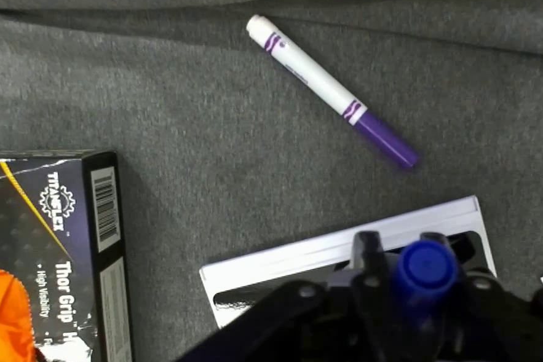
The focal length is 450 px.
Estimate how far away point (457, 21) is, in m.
0.266
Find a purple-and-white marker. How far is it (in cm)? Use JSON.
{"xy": [323, 84], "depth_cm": 28.1}
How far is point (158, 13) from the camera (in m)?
0.296
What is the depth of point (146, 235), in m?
0.338
